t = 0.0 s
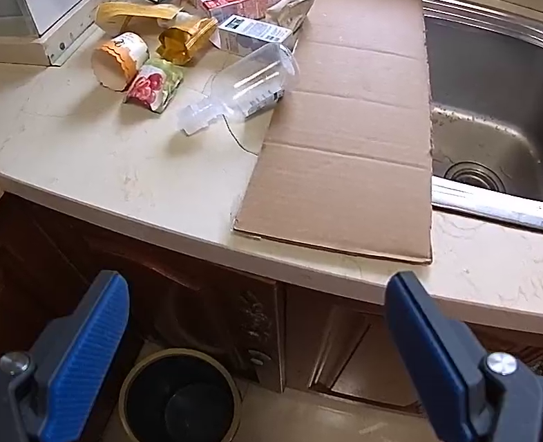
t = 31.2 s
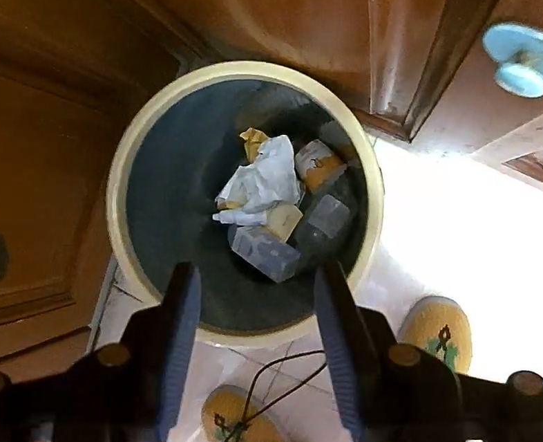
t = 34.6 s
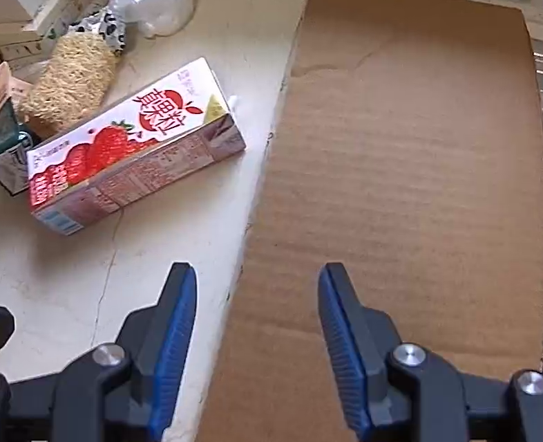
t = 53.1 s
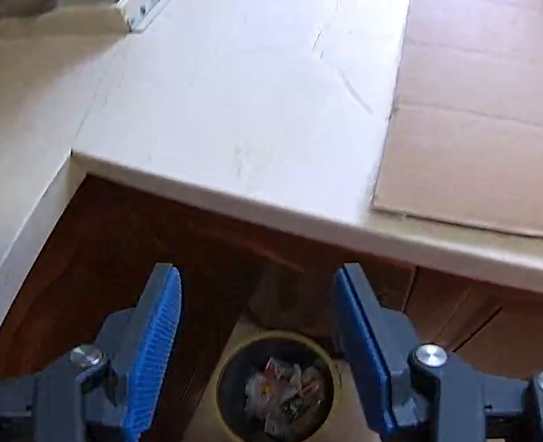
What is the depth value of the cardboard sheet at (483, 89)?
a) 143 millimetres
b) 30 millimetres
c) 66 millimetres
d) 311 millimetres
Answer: d) 311 millimetres
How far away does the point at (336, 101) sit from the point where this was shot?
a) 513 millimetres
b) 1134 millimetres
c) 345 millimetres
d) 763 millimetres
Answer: c) 345 millimetres
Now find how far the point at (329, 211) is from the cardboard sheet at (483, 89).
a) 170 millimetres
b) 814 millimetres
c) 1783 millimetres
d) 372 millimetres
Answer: a) 170 millimetres
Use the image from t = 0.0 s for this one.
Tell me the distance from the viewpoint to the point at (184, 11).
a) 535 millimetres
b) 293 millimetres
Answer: a) 535 millimetres
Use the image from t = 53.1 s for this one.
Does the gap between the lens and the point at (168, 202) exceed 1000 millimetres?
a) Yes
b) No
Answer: b) No
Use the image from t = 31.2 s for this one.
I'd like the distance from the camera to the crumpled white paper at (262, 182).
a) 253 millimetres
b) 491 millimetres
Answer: b) 491 millimetres
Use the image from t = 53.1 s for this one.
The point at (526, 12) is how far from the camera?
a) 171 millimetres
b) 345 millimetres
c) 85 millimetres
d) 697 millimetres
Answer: b) 345 millimetres
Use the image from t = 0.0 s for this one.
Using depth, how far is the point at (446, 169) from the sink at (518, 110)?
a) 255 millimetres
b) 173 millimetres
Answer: b) 173 millimetres
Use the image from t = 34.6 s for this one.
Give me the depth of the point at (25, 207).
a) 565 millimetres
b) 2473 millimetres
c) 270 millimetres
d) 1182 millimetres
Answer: c) 270 millimetres
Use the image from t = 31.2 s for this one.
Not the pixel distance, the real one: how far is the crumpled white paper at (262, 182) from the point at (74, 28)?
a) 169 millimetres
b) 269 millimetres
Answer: b) 269 millimetres
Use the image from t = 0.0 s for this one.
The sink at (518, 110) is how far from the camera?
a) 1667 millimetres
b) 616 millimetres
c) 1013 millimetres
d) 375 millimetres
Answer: b) 616 millimetres
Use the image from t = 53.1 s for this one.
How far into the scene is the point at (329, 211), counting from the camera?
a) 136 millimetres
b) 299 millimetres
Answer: b) 299 millimetres
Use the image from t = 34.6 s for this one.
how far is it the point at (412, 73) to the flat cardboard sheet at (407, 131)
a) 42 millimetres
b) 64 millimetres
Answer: a) 42 millimetres
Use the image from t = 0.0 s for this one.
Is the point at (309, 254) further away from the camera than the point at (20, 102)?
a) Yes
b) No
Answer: b) No
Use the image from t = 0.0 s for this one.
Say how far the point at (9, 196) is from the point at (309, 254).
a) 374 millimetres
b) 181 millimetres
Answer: a) 374 millimetres
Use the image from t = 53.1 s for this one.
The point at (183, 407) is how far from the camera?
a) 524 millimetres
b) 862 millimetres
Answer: b) 862 millimetres
